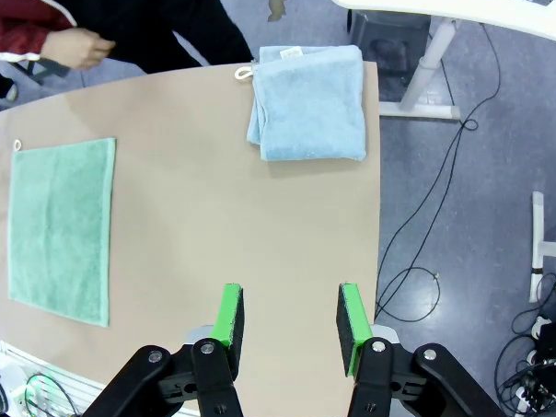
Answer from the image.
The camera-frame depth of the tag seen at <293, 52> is 48.7 cm.
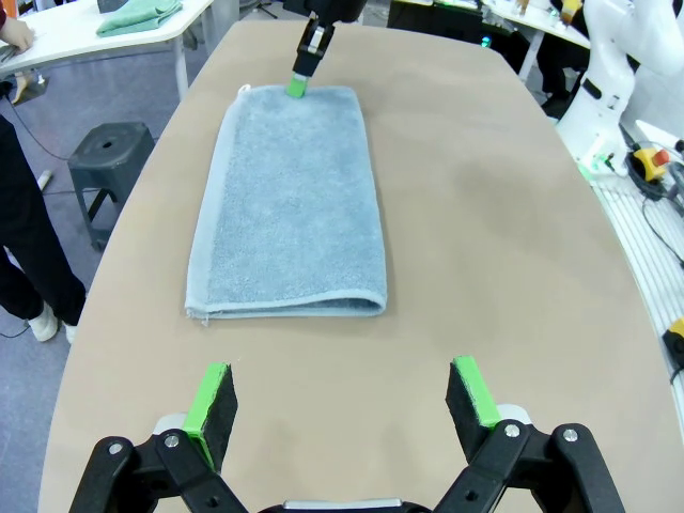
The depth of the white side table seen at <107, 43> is 66.1 cm.
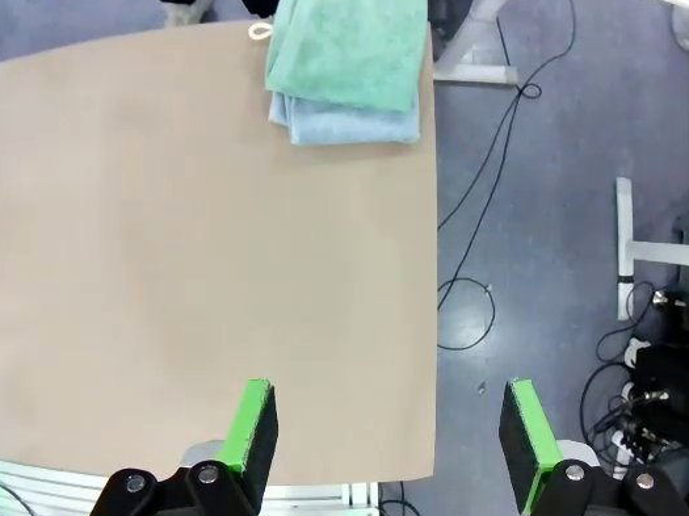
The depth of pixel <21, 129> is 54.2 cm.
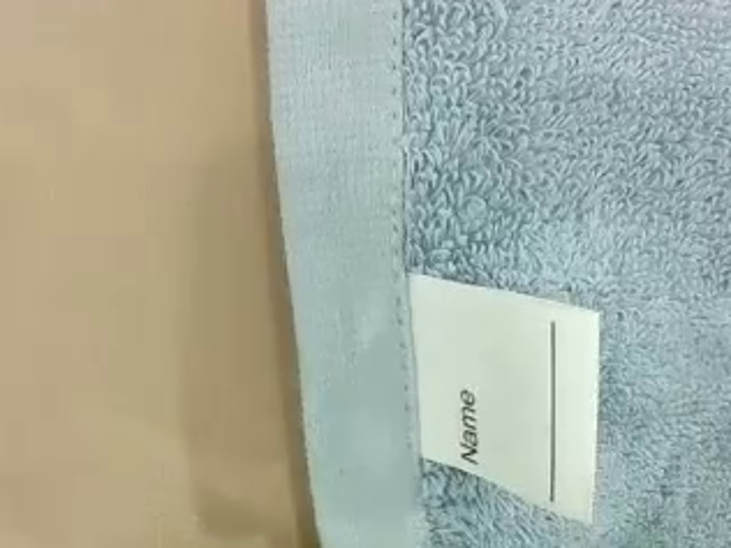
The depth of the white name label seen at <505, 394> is 12.8 cm.
